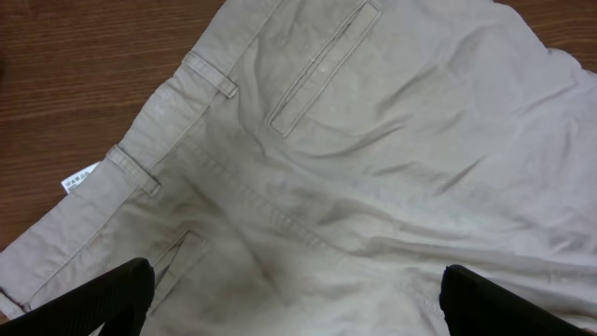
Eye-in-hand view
end effector approach offset of the welt pocket at pixel (321, 69): 230 mm
side offset from the fingertips to the small white tag at pixel (80, 177): 190 mm to the left
required vertical TCP shift to the welt pocket at pixel (321, 69), wrist frame: 31 mm up
the small white tag at pixel (80, 177) camera distance: 261 mm
the welt pocket at pixel (321, 69) left-right relation to gripper: right
